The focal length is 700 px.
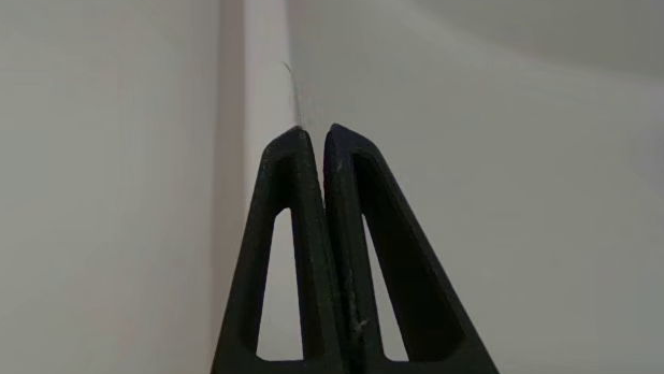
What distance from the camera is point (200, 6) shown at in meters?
0.338

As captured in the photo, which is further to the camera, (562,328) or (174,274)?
(562,328)

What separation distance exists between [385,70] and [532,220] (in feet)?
0.383

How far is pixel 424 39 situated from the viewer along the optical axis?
0.432 m

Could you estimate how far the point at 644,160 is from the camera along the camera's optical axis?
1.400ft

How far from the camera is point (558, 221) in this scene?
1.229 feet

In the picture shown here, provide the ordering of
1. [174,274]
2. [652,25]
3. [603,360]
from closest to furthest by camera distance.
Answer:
[174,274], [603,360], [652,25]

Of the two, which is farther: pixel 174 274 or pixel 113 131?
pixel 113 131

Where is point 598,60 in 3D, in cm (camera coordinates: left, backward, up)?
(-16.9, -46.4, 8.1)

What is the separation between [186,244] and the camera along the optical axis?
0.244 m

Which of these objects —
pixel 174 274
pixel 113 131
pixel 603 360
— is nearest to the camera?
pixel 174 274

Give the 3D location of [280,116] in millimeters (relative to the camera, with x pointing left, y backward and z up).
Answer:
(14, -187, 19)

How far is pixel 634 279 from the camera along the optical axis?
0.360 metres

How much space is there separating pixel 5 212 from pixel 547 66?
0.347 metres

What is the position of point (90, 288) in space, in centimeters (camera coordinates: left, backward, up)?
(8.0, -22.3, -3.4)

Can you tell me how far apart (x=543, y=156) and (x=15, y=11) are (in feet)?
0.949

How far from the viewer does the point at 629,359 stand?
325mm

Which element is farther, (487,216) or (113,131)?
(487,216)

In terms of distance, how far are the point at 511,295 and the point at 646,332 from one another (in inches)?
2.55

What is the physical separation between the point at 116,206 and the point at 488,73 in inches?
10.75

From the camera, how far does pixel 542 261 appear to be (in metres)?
0.352

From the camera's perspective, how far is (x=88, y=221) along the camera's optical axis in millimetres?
240

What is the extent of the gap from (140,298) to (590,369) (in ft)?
0.665
